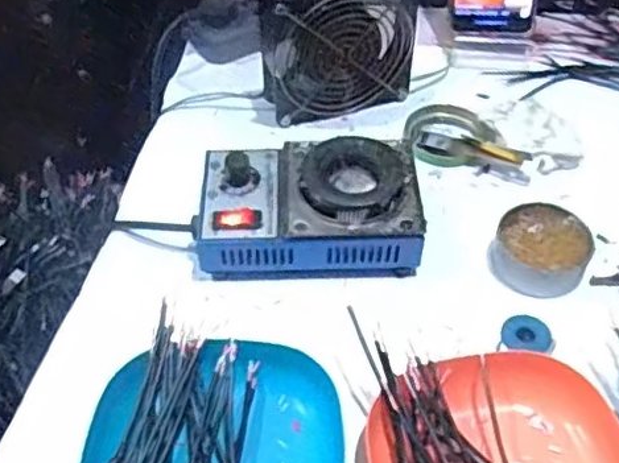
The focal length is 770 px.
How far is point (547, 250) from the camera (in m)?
0.517
